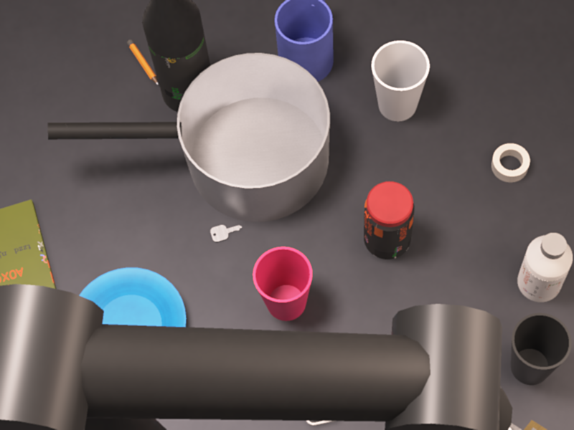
I need the actual distance from the cup at pixel (538, 347) to the key at pixel (222, 232), not the on-screen one. Reply in plain English.
About 0.4 m, straight-line.
By what amount is the key at pixel (222, 232) deeper than the spot at (395, 411)? Reply in plain English.
Close to 0.7 m.
What's the distance between the spot at (326, 251) and the spot at (156, 166)? Reply in plain English.
Roughly 0.3 m in a straight line.
What's the depth of the cup at pixel (538, 347) in this frame? Reply in plain English.
I'd say 1.6 m.
What's the distance to the spot at (156, 166) from the camera position? Reply in plain English.
The spot at (156, 166) sits about 1.7 m away.
Not the pixel distance, the real one: how far is the spot at (63, 184) from the spot at (395, 191)? Reply in plain English.
0.5 m or so.
